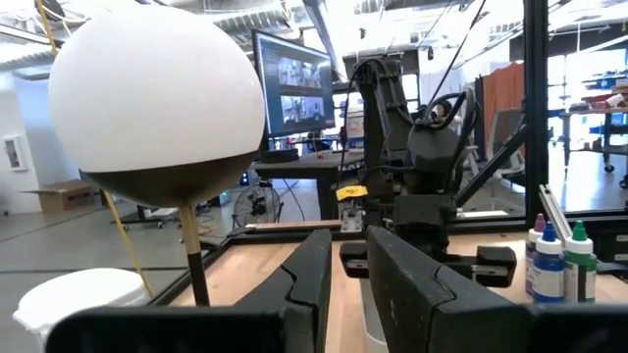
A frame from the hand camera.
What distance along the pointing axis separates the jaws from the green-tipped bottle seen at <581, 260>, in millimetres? 244 mm
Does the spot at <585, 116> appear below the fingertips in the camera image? no
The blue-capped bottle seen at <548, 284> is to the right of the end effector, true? yes
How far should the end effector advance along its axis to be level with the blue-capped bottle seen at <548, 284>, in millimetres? 238 mm
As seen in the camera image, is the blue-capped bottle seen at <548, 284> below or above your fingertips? below
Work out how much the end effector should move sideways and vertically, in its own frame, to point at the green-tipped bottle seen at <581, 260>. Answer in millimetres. right: 324 mm, down: 176 mm
